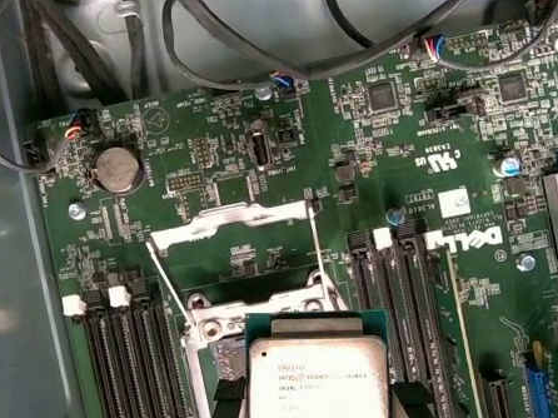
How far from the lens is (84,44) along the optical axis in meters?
0.234

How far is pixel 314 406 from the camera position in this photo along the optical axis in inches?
5.59

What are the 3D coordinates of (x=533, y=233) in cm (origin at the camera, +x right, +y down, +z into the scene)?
(11.5, 1.1, 21.9)

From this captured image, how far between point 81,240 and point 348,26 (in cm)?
15.6

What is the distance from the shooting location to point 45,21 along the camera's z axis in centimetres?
23.4

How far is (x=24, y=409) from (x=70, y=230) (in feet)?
0.253

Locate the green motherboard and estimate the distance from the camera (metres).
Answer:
(389, 149), 0.221 metres

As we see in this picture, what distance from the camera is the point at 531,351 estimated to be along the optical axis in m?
0.221

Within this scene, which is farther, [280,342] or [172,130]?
[172,130]

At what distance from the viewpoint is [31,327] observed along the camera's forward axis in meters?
0.208

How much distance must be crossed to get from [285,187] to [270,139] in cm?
2.2

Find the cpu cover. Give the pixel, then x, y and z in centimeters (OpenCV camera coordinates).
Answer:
(230, 223), at (-2.2, 0.7, 22.5)

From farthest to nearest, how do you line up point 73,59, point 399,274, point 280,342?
point 73,59, point 399,274, point 280,342

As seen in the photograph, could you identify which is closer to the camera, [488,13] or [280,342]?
[280,342]

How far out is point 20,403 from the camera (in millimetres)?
190

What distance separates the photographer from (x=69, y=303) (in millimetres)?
210

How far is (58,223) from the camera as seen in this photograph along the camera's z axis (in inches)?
9.02

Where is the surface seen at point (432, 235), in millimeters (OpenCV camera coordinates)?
(64, 11, 204)

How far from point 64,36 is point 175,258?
11.7 cm
